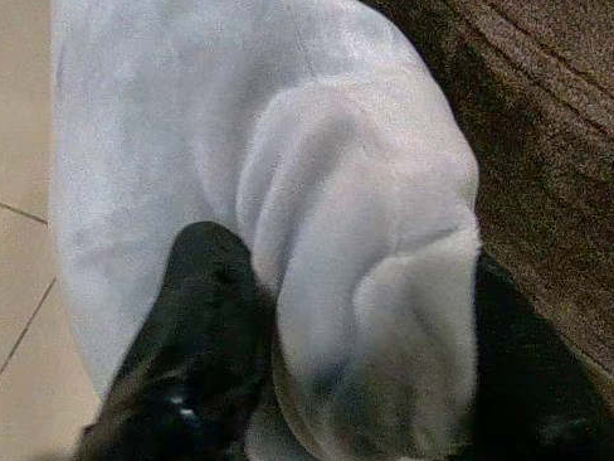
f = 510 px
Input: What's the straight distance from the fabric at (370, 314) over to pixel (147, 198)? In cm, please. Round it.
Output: I get 7 centimetres.
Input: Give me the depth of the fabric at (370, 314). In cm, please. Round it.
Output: Looks like 6 centimetres.
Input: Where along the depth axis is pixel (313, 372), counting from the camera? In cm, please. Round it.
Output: It's roughly 7 centimetres from the lens.
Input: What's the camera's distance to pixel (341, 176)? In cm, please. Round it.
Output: Approximately 7 centimetres.
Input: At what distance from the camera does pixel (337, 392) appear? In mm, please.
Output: It's about 65 millimetres away.
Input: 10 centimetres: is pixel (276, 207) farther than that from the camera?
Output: nope
